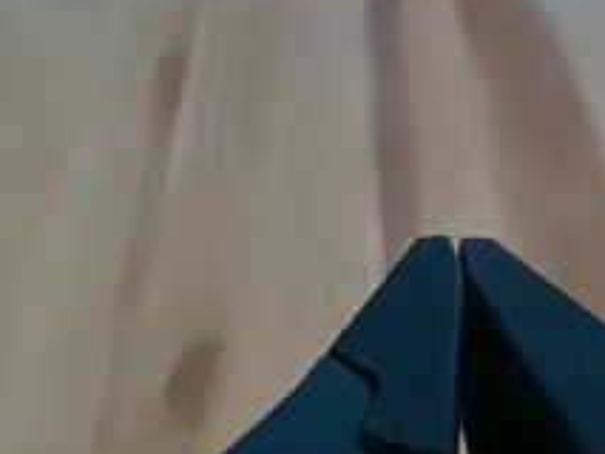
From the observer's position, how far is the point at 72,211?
1.265 feet

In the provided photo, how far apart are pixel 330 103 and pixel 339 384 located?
0.34 m

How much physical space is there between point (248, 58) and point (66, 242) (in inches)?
5.03

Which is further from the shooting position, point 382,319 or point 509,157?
point 509,157

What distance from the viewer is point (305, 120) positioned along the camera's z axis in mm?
396

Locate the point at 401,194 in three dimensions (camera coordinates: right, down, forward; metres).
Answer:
(0.038, -0.013, 0.350)

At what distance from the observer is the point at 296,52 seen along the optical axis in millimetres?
435

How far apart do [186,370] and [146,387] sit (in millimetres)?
14

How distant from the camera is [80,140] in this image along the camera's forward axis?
42.1cm

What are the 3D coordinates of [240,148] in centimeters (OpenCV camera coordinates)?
(-2.5, -3.4, 39.1)

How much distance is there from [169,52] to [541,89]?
18.8 cm

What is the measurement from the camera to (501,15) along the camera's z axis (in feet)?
1.38

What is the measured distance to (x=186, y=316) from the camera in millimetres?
332

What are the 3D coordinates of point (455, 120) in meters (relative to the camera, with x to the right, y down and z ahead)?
(0.064, -0.044, 0.374)

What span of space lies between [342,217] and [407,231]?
27 mm

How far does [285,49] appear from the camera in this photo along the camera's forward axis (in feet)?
1.43

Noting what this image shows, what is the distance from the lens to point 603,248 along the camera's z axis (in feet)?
1.02

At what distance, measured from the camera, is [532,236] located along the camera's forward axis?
1.052ft
